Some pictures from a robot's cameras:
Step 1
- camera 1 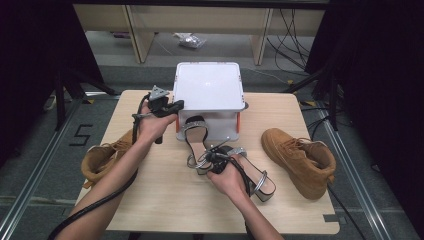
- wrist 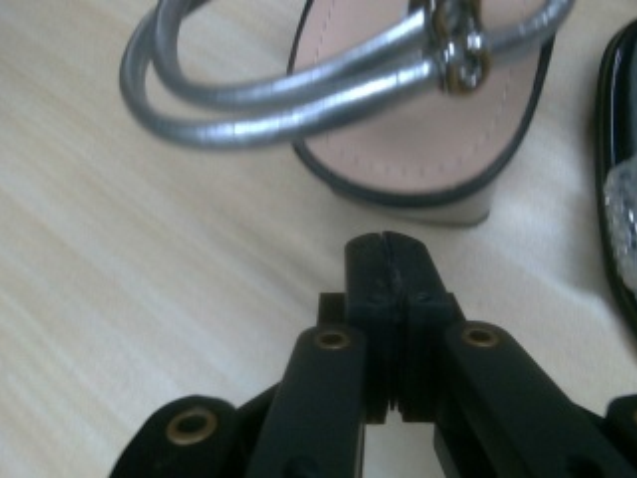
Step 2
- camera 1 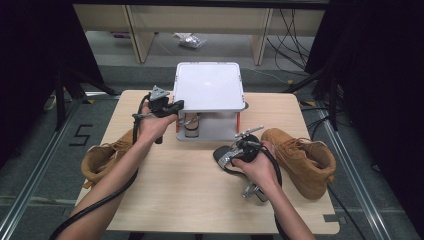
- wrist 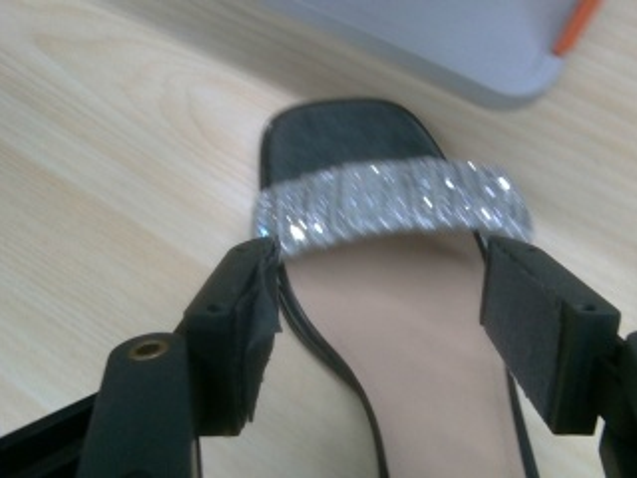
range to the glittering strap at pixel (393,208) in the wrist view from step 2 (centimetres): 14.8
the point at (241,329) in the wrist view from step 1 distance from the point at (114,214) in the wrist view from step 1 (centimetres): 6.4
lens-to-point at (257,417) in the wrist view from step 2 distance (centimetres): 17.0
